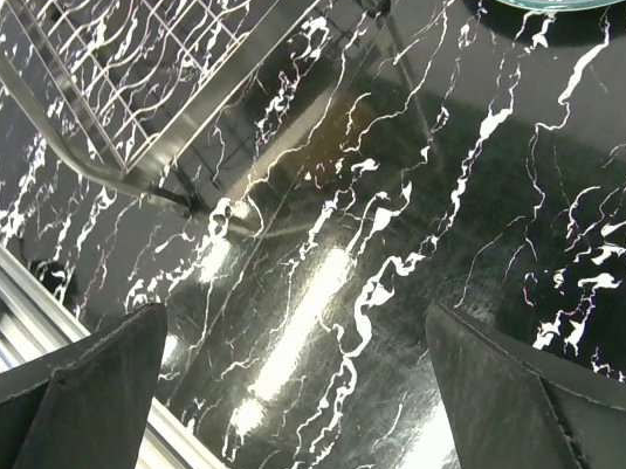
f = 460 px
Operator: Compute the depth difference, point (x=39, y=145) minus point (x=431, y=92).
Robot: 19.9 cm
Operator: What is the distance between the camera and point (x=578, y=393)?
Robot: 7.3 cm
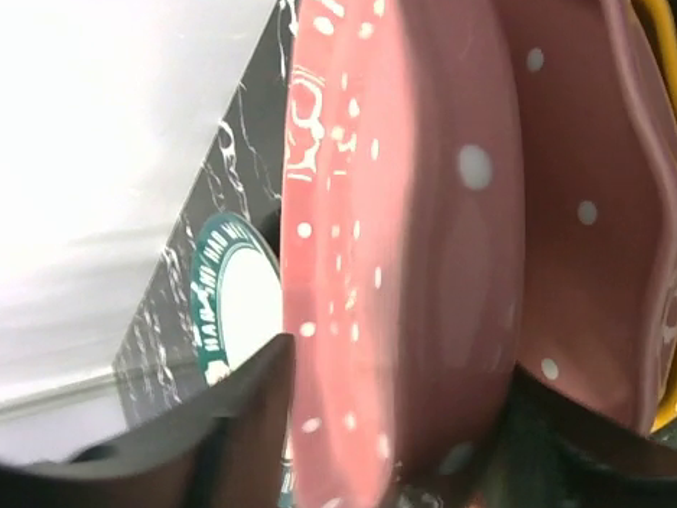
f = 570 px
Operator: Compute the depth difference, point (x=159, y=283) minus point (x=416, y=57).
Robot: 56.4 cm
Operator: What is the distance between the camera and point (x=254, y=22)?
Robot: 34.4 cm
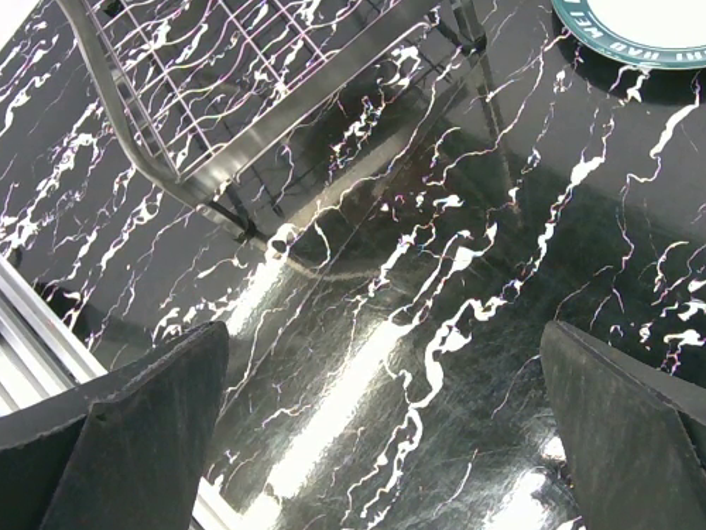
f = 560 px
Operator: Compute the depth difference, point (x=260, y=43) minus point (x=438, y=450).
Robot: 18.5 cm
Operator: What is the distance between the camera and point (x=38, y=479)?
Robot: 7.2 cm
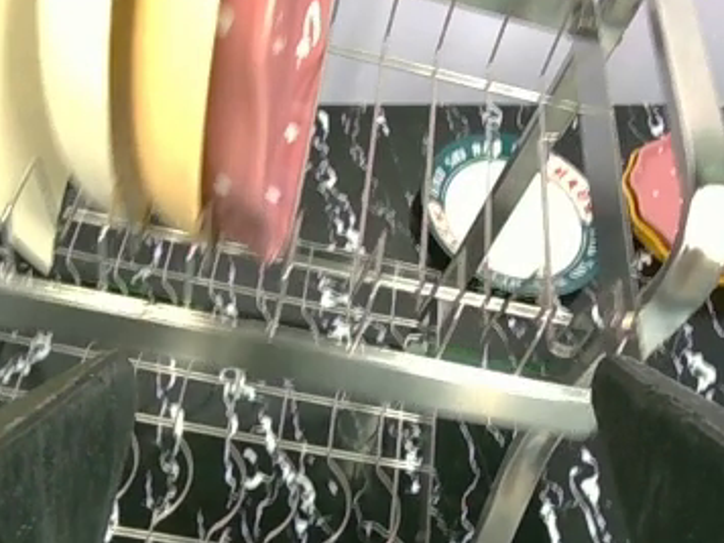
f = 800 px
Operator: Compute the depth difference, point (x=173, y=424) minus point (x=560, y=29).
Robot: 18.3 cm
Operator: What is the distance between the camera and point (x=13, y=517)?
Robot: 9.4 cm
